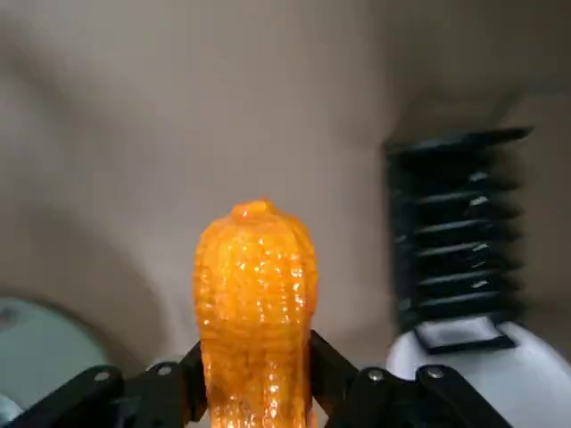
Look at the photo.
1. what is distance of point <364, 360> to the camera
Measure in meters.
Close to 0.446 meters.
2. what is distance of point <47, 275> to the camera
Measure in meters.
Close to 0.409 meters.
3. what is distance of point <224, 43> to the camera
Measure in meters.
Close to 0.370 meters.
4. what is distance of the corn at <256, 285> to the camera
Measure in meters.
Close to 0.102 meters.
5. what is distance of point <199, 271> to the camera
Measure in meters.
Close to 0.109 meters.
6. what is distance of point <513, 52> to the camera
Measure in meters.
Close to 0.383 meters.
